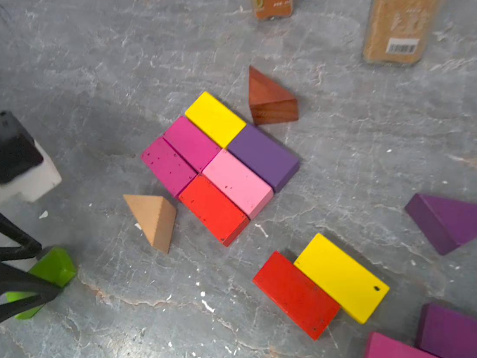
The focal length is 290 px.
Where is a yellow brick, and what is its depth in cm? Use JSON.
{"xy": [329, 266], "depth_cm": 21.3}
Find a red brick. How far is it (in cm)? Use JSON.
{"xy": [285, 285], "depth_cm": 21.6}
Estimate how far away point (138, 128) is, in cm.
31.2
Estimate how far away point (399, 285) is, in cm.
21.2
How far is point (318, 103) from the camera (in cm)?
27.2
